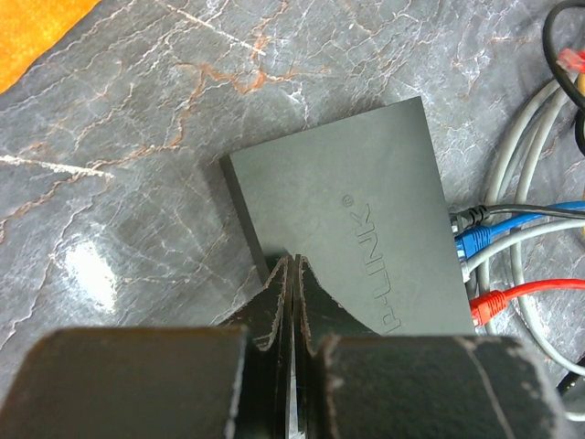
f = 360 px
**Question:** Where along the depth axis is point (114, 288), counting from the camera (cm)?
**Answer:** Somewhere near 15.2 centimeters.

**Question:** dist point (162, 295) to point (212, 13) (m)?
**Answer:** I get 0.129 meters.

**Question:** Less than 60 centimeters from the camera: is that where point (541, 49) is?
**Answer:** yes

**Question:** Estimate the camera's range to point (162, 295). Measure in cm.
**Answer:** Depth: 16.0 centimeters.

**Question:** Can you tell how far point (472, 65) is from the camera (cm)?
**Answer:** Looks like 22.1 centimeters.

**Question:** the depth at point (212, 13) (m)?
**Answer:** Roughly 0.160 meters from the viewpoint.

